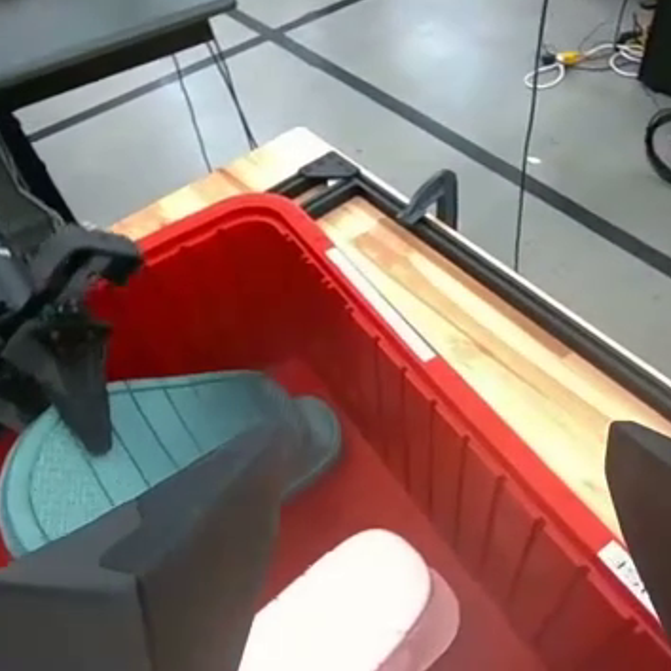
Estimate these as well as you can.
How big is the gap between the gripper tips and the white slide at pixel (x=366, y=616), in inches? No need to be exact. Just the number.
13
